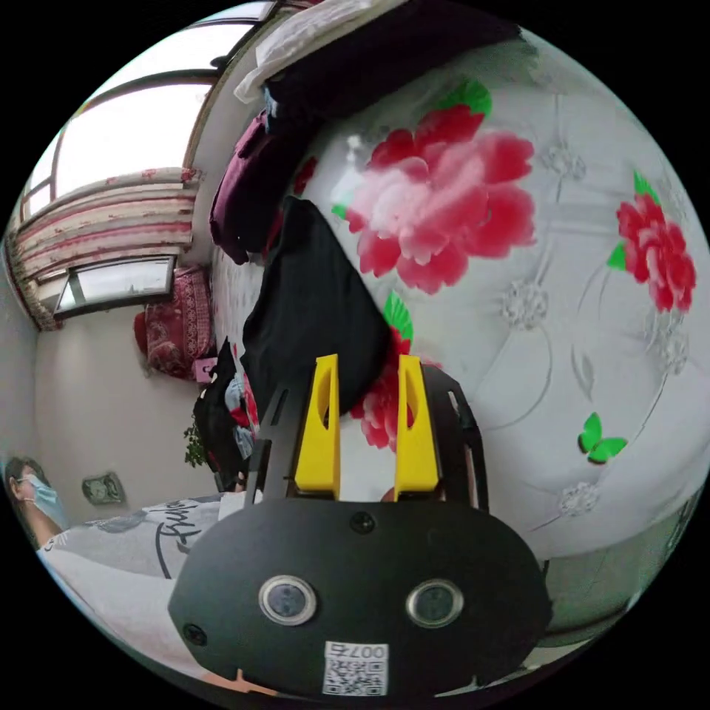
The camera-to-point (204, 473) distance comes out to 191.5 cm.
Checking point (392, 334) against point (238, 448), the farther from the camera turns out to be point (238, 448).
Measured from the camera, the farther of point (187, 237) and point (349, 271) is point (187, 237).
